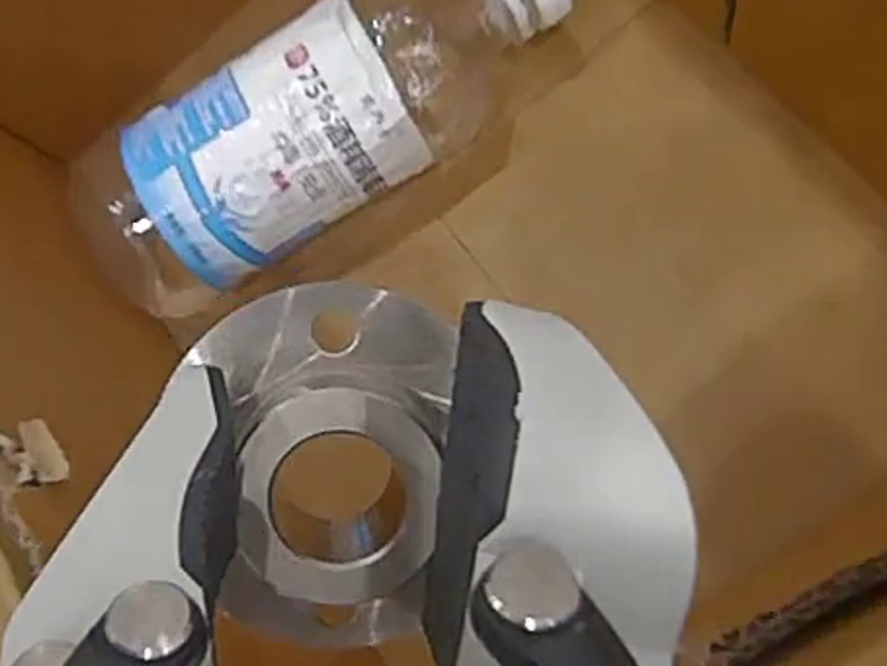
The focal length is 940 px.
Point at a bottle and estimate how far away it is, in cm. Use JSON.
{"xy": [374, 83], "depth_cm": 29.3}
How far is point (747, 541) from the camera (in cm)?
28.9
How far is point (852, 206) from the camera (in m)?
0.30
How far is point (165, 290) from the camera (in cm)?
32.6
